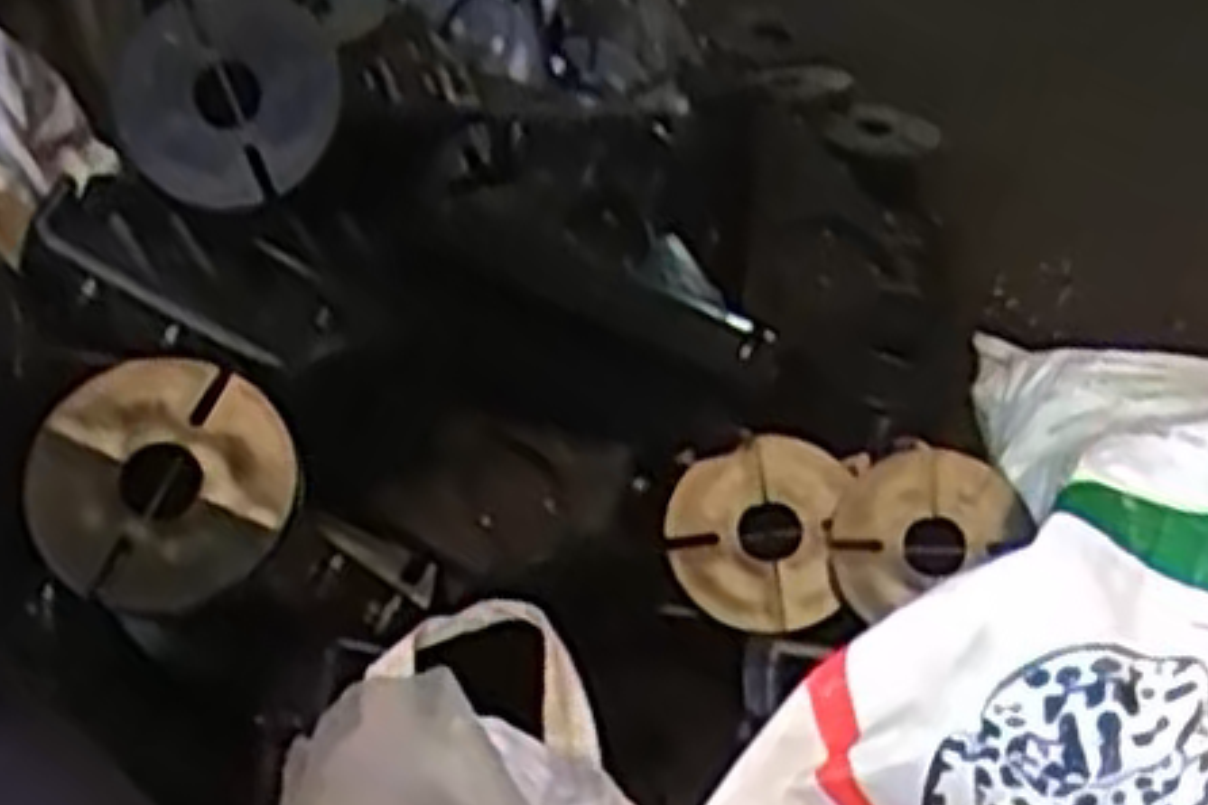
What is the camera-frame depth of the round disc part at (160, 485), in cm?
77.1
